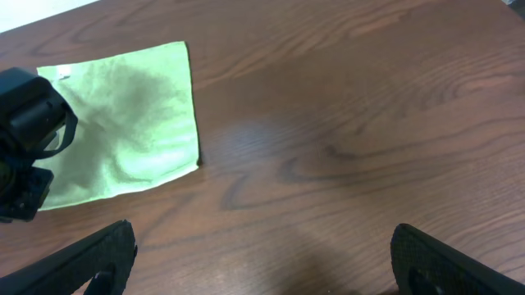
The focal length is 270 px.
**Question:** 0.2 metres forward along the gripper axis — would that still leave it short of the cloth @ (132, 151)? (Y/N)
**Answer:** Y.

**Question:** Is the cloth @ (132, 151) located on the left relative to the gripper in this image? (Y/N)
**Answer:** Y.

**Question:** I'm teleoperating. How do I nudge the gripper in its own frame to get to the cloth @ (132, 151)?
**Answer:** Left by 0.209 metres, down by 0.114 metres and forward by 0.314 metres.

